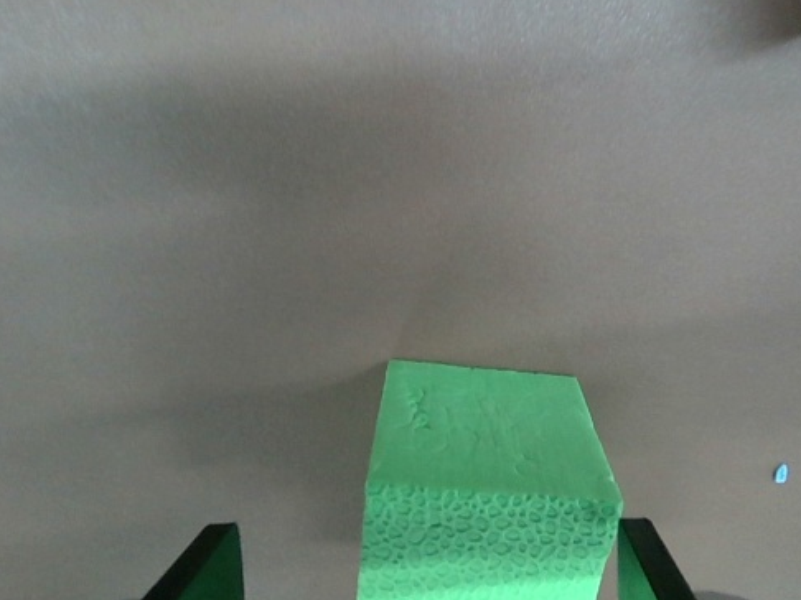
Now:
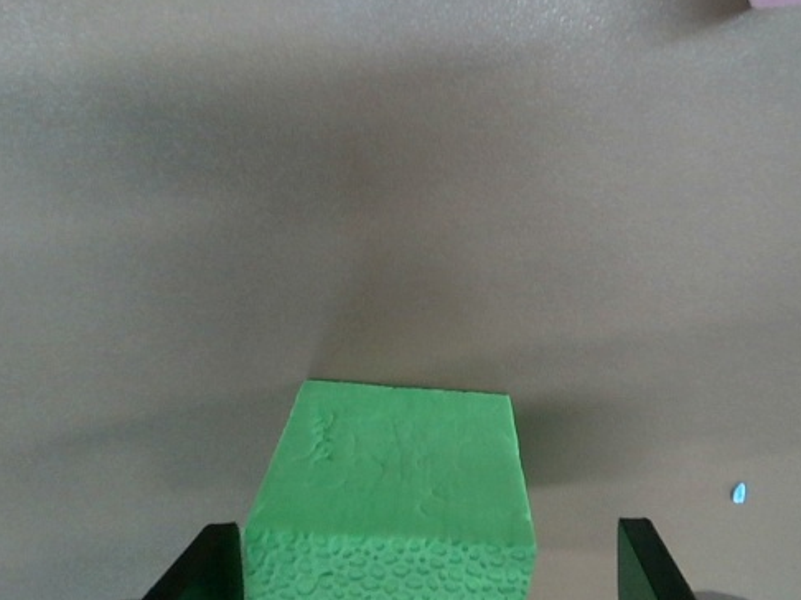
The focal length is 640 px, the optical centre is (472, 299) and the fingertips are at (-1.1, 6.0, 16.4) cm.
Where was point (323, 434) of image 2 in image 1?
[417, 406]
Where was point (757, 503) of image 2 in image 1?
[796, 484]
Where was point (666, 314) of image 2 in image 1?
[723, 304]
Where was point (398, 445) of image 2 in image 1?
[485, 417]
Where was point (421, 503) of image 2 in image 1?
[516, 465]
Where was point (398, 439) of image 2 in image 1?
[484, 412]
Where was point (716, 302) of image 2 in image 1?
[768, 294]
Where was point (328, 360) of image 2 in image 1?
[411, 342]
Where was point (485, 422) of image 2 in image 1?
[559, 400]
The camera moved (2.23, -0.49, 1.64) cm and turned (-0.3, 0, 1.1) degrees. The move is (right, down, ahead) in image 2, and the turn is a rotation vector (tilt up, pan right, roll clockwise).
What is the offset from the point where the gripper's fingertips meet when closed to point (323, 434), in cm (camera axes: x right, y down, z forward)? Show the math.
Same point in image 1: (417, 406)
Lens distortion: small
Corrected for the turn = (417, 406) rotated by (0.3, 0, -1.1) degrees = (419, 404)
Shift in x = 419 - 323 = 96 px
Pixels from centre = 419 - 472 = -53 px
Depth = (focal length * move right - pixels from centre * move ahead) / shift = (640 * 2.23 - (-53) * 1.64) / 96 = (1427.2 - (-86.92)) / 96 = 1514.12 / 96 = 15.8 cm
Right of the camera = (x - centre x) * depth / focal length = (323 - 472) * 15.8 / 640 = -3.7 cm
Down from the camera = (y - centre y) * depth / focal length = (434 - 299) * 15.8 / 640 = 3.3 cm
From the fingertips = (right, down, depth) - fingertips = (-3.7, 3.3, 15.8) - (-1.1, 6.0, 16.4) = (-2.6, -2.7, -0.6) cm
Between the fingers? no
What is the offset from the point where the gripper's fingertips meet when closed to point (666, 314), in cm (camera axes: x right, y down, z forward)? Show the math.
Same point in image 1: (723, 304)
Lens distortion: small
Corrected for the turn = (723, 304) rotated by (0.3, 0, -1.1) degrees = (723, 296)
Shift in x = 723 - 666 = 57 px
Pixels from centre = 723 - 472 = 251 px
Depth = (focal length * move right - pixels from centre * move ahead) / shift = (640 * 2.23 - 251 * 1.64) / 57 = (1427.2 - 411.64) / 57 = 1015.56 / 57 = 17.8 cm
Right of the camera = (x - centre x) * depth / focal length = (666 - 472) * 17.8 / 640 = 5.4 cm
Down from the camera = (y - centre y) * depth / focal length = (314 - 299) * 17.8 / 640 = 0.4 cm
From the fingertips = (right, down, depth) - fingertips = (5.4, 0.4, 17.8) - (-1.1, 6.0, 16.4) = (6.5, -5.6, 1.4) cm
Between the fingers? no
